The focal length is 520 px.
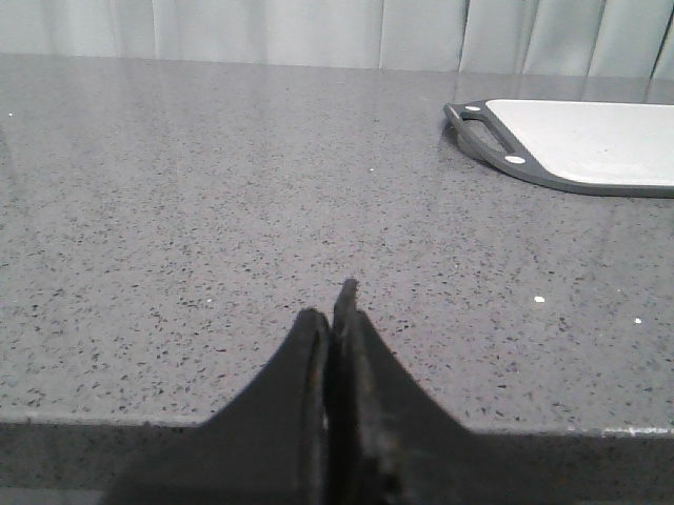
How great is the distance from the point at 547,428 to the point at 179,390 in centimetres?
13.3

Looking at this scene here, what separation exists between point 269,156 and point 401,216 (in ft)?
0.46

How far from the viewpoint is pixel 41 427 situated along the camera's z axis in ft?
0.59

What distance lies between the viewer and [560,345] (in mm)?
224

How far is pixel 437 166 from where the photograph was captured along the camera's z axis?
40.7cm

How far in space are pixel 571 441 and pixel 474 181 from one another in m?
0.23

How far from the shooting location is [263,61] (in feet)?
2.44

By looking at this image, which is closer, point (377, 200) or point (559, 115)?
point (377, 200)

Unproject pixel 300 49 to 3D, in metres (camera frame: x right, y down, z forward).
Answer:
(-0.053, -0.254, 0.735)

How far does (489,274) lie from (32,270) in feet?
0.76

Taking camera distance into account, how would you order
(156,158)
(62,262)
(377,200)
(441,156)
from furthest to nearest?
(441,156), (156,158), (377,200), (62,262)

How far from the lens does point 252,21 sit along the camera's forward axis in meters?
0.72

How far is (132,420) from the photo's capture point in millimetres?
180

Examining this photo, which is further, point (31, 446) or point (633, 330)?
point (633, 330)

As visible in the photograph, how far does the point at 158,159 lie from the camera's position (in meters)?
0.40

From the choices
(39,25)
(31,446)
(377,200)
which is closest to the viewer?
(31,446)

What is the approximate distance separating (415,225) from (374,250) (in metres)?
0.04

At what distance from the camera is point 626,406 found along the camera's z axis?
7.65 inches

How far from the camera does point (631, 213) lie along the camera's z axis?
34.5 cm

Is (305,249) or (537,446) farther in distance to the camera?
(305,249)

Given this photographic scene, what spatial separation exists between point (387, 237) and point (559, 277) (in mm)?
95

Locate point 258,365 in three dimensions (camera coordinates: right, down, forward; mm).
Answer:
(-31, 54, 205)

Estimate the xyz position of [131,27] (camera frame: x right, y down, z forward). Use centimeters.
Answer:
(-28.4, -27.7, 71.5)
